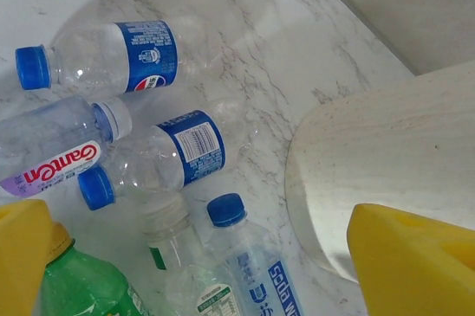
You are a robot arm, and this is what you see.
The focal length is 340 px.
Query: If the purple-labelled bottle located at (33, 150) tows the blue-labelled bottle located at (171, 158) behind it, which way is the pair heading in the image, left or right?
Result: Left.
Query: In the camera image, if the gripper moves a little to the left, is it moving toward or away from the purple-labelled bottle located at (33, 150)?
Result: Toward.
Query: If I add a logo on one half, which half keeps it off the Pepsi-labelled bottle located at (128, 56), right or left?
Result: Right.
